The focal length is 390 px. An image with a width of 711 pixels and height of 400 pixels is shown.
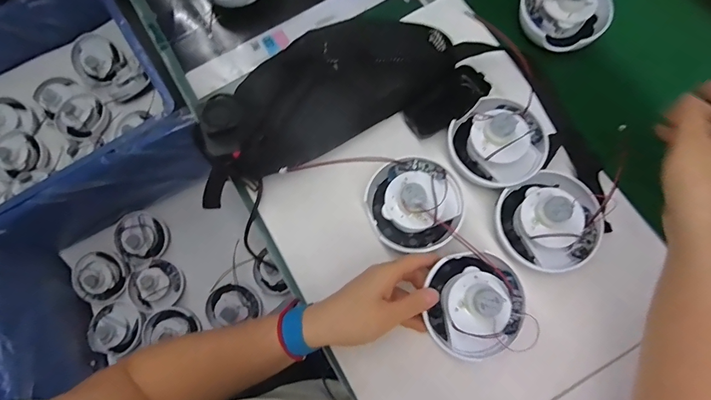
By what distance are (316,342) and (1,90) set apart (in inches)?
41.54

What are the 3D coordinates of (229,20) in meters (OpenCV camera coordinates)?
(-0.188, -0.267, 0.586)

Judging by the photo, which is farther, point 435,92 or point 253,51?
point 253,51

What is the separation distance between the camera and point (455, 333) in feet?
1.34

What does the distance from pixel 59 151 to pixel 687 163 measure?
1073 mm

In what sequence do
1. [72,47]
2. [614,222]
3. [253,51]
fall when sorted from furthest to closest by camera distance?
[72,47], [253,51], [614,222]

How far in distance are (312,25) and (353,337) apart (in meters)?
0.41

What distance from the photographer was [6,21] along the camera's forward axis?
0.84 m

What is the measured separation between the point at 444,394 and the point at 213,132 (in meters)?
0.40

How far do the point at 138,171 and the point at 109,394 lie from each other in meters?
0.47

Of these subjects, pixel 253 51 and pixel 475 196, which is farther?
pixel 253 51

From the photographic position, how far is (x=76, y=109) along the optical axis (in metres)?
0.84

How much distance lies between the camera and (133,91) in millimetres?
893

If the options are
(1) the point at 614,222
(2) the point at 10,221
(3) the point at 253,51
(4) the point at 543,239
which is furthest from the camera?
(2) the point at 10,221

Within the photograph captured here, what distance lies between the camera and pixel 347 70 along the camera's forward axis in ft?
1.48

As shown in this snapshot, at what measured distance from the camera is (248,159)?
47.1 centimetres

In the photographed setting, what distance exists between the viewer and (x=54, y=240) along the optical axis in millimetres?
776

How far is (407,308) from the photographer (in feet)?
1.25

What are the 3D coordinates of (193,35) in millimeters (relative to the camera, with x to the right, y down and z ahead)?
(-230, -233, 559)

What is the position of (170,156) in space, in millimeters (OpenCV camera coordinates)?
(-349, -82, 745)

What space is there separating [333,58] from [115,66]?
71.7cm

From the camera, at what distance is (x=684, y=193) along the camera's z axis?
0.33 metres
